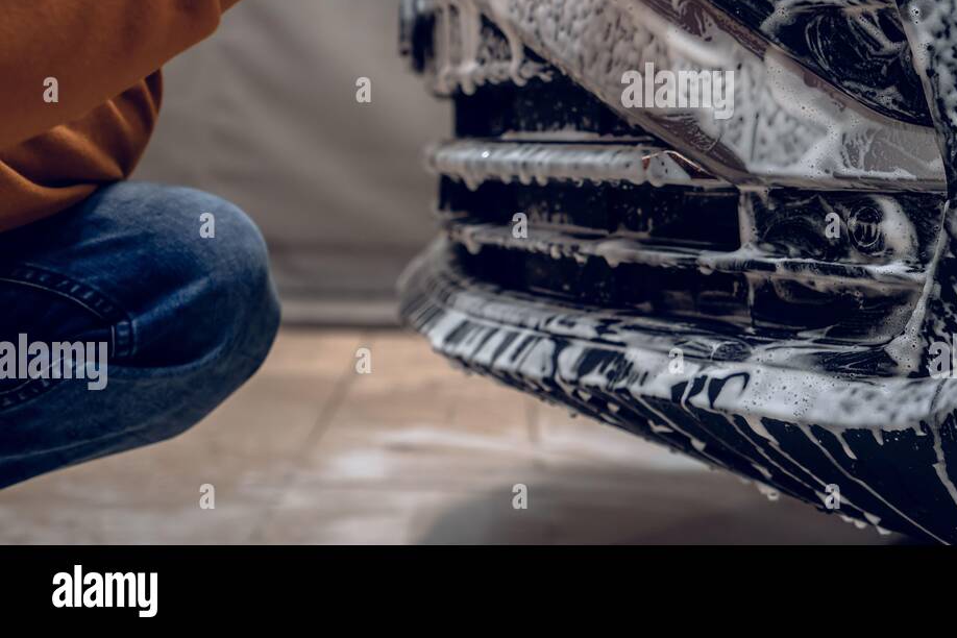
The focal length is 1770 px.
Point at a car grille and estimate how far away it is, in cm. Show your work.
Location: (664, 224)
Endpoints: (428, 160), (921, 286)
Apparent span = sqrt((921 - 428)^2 + (286 - 160)^2) = 509 px
Real span ≈ 33.3 cm
Depth = focal length * real span / apparent span = 1770 * 33.3 / 509 = 115.8 cm
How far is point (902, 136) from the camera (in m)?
1.002
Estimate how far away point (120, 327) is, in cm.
119.6
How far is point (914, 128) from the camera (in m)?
0.996
